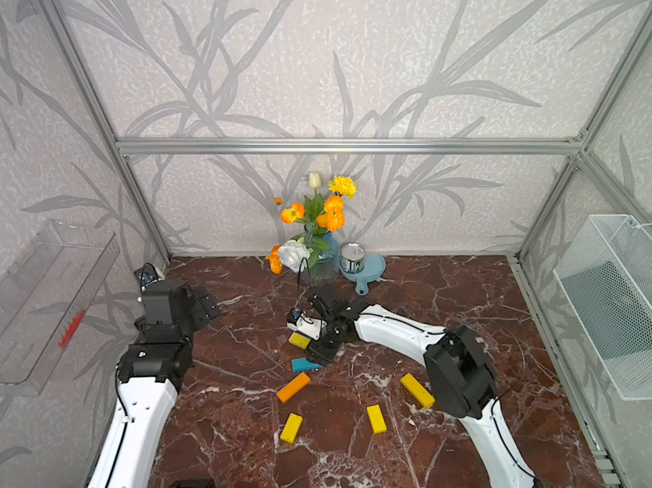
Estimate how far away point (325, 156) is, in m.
1.011
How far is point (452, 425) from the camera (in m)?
0.880
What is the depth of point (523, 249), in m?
1.242
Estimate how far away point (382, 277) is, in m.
1.168
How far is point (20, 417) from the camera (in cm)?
69.9
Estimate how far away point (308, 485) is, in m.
0.799
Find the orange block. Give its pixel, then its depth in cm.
(290, 389), 93.1 cm
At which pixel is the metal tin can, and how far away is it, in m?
(353, 253), 1.162 m
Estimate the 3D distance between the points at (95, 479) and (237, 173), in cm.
82.6
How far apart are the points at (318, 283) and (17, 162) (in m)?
0.740
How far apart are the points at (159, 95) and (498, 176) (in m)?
0.911
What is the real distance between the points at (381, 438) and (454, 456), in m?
0.167
